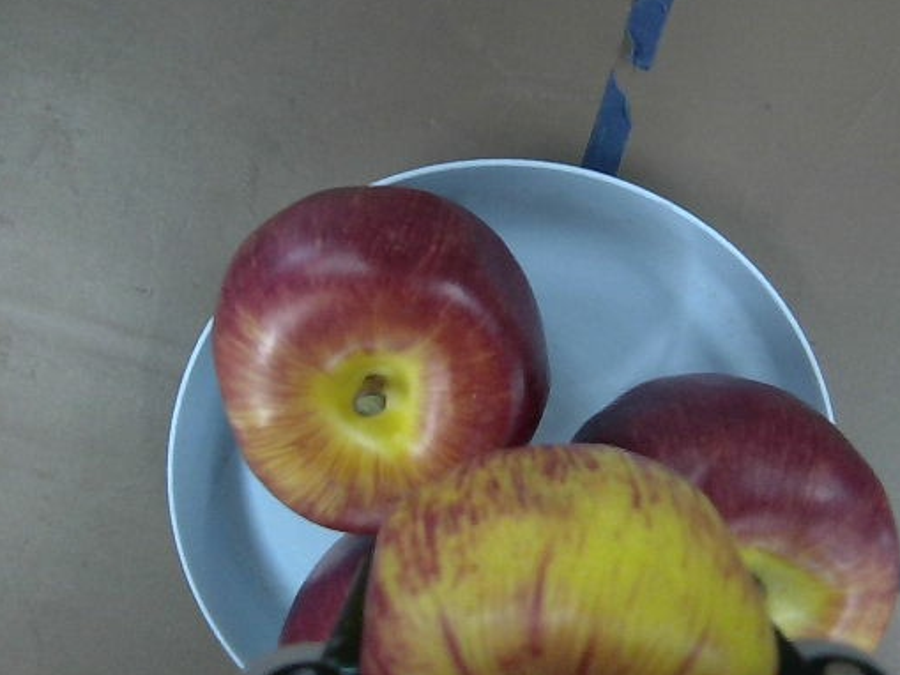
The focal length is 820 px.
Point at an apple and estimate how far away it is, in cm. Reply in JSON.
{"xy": [564, 599], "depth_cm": 10.3}
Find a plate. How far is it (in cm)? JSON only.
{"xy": [706, 281], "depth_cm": 21.9}
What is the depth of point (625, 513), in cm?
11.2
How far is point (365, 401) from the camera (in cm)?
16.4
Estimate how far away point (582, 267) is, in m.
0.22
